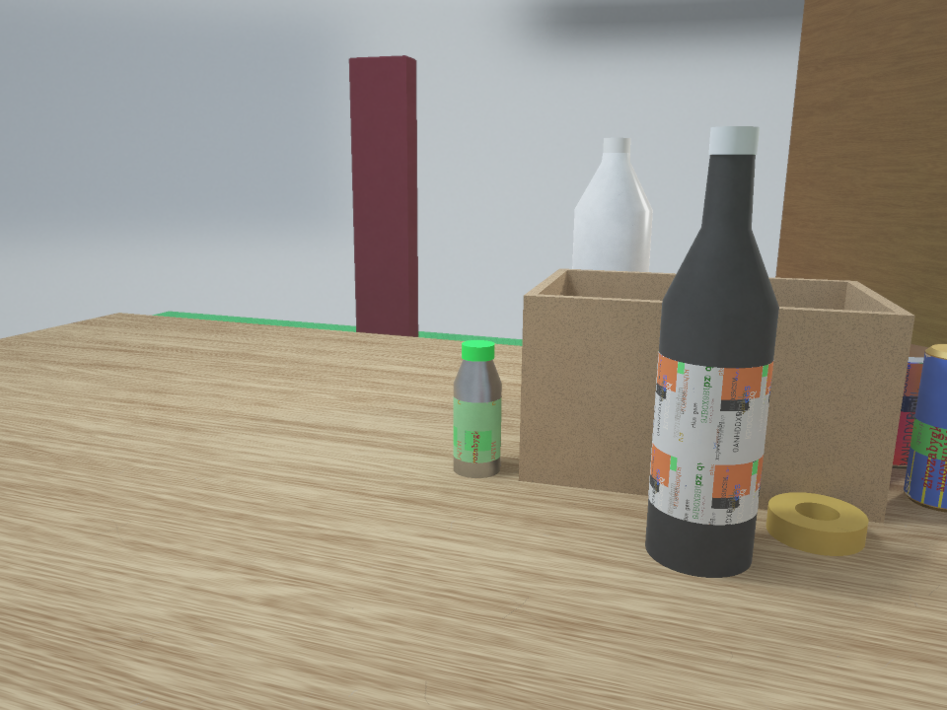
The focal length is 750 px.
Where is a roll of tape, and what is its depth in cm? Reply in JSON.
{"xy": [817, 532], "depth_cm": 54.7}
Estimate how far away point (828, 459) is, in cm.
60.2
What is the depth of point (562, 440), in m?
0.658
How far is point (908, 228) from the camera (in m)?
4.495
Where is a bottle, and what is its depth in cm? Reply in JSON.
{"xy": [476, 412], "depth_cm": 66.7}
